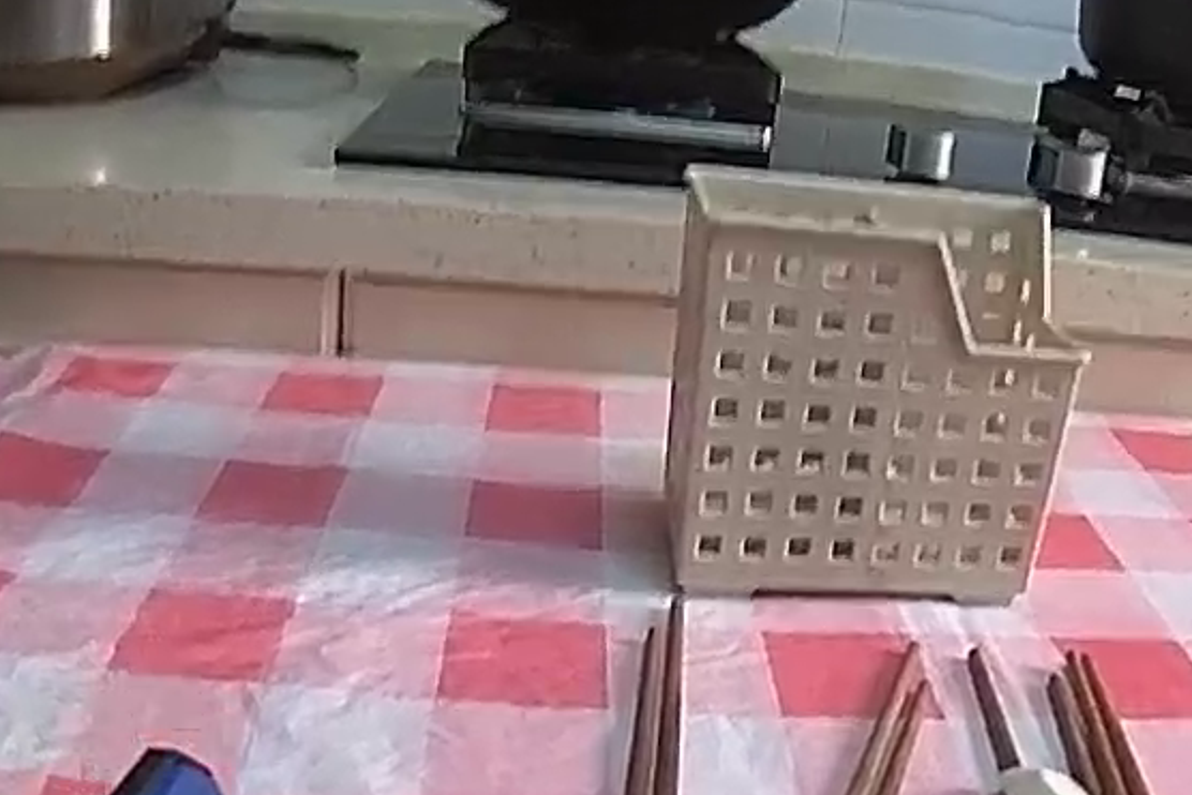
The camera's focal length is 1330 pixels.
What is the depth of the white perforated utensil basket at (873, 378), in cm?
49.2
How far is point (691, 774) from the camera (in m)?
0.390
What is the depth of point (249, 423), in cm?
58.5
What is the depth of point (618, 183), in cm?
73.3
